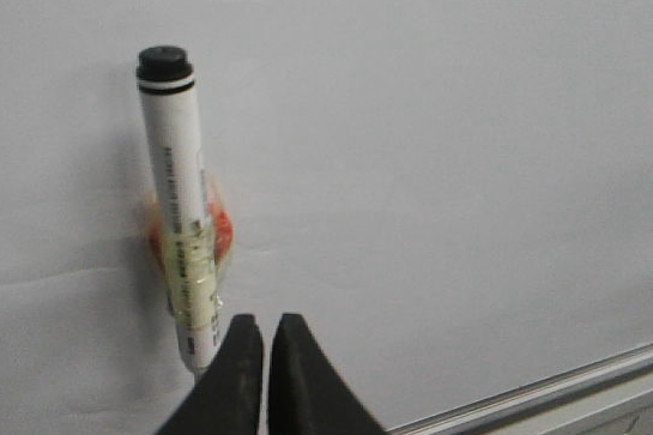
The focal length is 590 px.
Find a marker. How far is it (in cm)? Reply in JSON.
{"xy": [164, 73], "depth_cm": 15.6}
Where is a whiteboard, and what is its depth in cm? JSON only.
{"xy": [428, 95], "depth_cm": 22.2}
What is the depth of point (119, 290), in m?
0.207
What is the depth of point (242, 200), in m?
0.211
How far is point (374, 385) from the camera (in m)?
0.299
